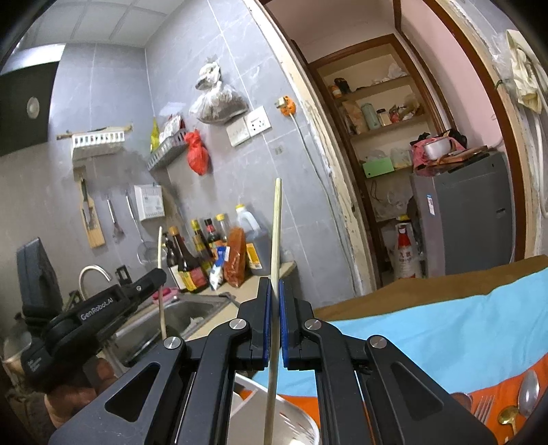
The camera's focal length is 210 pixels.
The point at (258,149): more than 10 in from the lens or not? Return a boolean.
true
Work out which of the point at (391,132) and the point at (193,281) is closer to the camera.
the point at (193,281)
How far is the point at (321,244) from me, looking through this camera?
27 in
